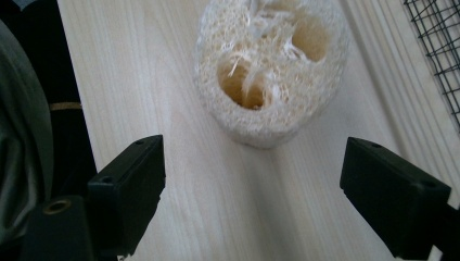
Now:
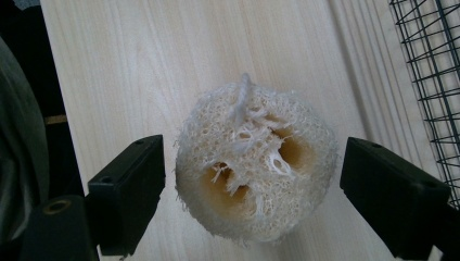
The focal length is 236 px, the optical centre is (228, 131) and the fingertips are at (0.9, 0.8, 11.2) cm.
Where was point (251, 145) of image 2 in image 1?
[266, 28]
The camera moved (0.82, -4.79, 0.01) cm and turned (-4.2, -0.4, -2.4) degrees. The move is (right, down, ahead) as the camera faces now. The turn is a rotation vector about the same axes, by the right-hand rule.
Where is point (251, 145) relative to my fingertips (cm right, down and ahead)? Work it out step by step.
In image 1: (266, 28)
Lens distortion: small
Corrected for the turn = (266, 28) rotated by (4.2, 0.4, 2.4) degrees = (274, 8)
Shift in y = 8 − 145 = -137 px
Pixels from centre = 8 − 131 = -123 px
Depth = (focal length × move down − pixels from centre × move ahead) / shift = (236 × (-4.79) − (-123) × 0.01) / (-137) = (-1130.44 − (-1.23)) / (-137) = -1129.21 / (-137) = 8.2 cm
Right of the camera = (x − centre x) × depth / focal length = (251 − 228) × 8.2 / 236 = 0.8 cm
Down from the camera = (y − centre y) × depth / focal length = (145 − 131) × 8.2 / 236 = 0.5 cm
Offset = (right, down, depth) − fingertips = (0.8, 0.5, 8.2) − (0.9, 0.8, 11.2) = (-0.1, -0.3, -3.0) cm
Between the fingers? maybe
